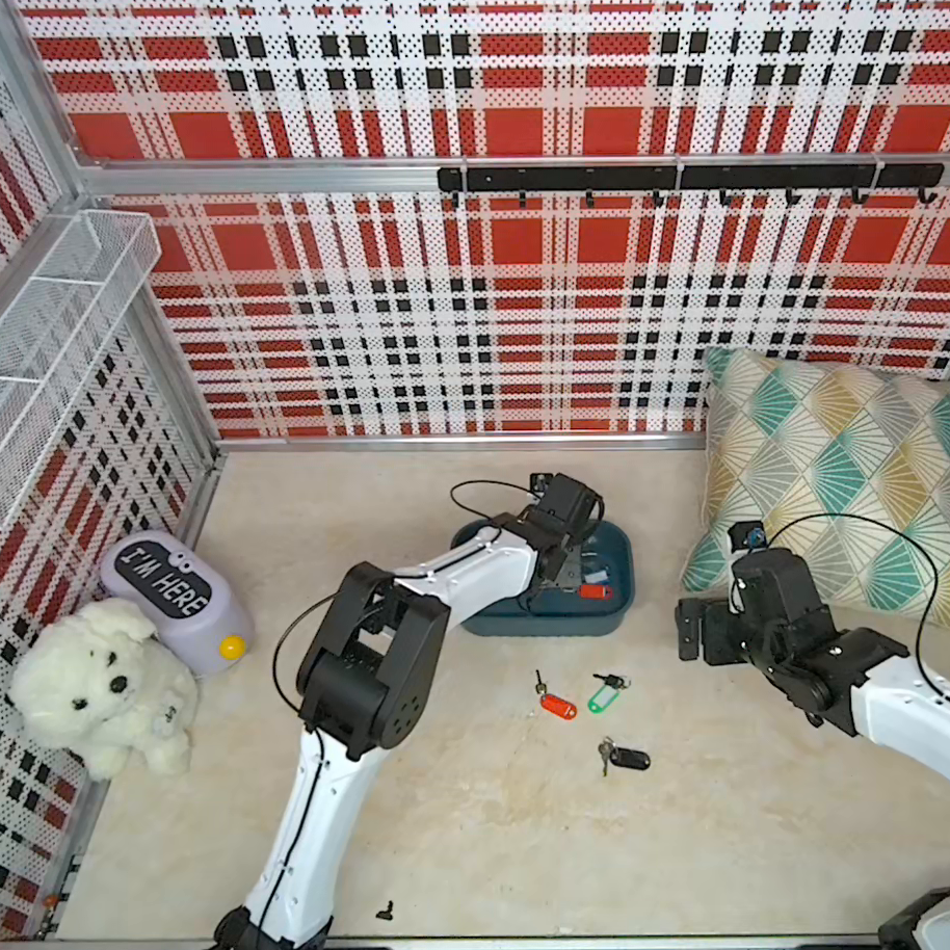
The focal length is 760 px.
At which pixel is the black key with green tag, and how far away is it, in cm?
(604, 696), 95.7 cm
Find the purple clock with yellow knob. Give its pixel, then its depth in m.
(186, 603), 0.922 m
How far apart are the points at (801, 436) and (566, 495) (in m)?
0.369
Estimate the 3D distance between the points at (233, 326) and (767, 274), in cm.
77.3
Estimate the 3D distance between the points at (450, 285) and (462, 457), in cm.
29.3
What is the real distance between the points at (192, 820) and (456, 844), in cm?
30.1
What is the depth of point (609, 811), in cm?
86.9
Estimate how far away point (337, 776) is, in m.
0.610
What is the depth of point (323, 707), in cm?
61.0
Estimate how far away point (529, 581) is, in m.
0.780
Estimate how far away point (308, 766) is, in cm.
61.9
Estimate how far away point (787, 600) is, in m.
0.663
